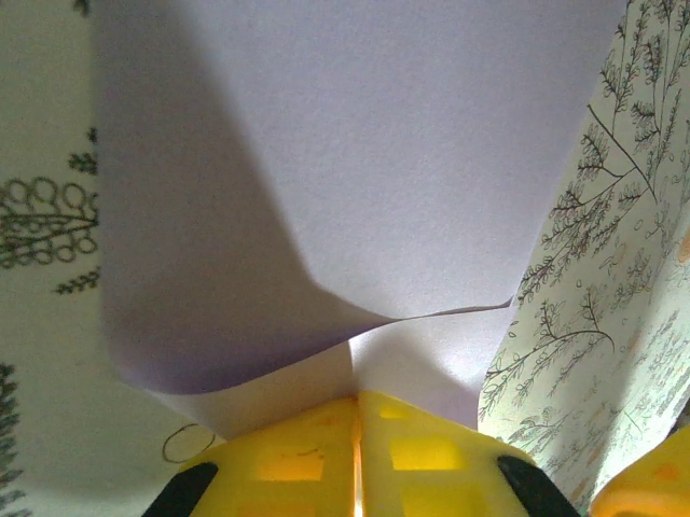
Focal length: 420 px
(1) Tell me whether the spot at [382, 252] is closer to the camera than the floral tablecloth at [604, 302]. (yes/no)
Solution: Yes.
(2) Tell me whether the spot at [102, 473] is closer to the camera than the spot at [440, 281]. (yes/no)
Solution: Yes.
(3) Tell me whether the spot at [647, 394] is closer to the camera than the spot at [450, 163]. (yes/no)
Solution: No.
